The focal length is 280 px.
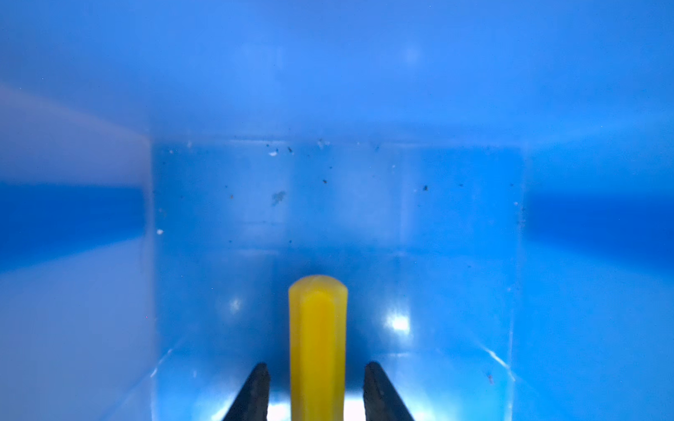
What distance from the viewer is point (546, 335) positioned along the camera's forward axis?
94 mm

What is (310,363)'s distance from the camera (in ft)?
0.269

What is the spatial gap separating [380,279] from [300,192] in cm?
4.1

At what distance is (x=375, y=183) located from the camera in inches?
3.90

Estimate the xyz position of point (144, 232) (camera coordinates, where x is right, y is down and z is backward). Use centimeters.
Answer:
(-6.5, 0.7, -9.0)

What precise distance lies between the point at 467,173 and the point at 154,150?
10.8 cm

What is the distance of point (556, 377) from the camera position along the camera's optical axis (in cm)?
9.1

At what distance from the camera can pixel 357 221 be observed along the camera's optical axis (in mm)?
100

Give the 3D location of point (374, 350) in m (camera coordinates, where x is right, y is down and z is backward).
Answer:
(0.014, 0.049, -0.103)

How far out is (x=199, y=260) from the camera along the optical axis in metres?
0.095

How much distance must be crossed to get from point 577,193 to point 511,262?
3.1 cm

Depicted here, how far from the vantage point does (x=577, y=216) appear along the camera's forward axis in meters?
0.084

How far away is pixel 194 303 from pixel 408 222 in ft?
0.266

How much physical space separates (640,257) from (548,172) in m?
0.033

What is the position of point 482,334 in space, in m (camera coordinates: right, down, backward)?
(0.054, 0.044, -0.107)

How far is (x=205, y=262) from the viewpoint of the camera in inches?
3.75

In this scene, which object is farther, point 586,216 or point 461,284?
point 461,284

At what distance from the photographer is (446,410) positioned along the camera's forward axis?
0.107 meters

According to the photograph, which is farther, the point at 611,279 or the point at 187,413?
the point at 187,413
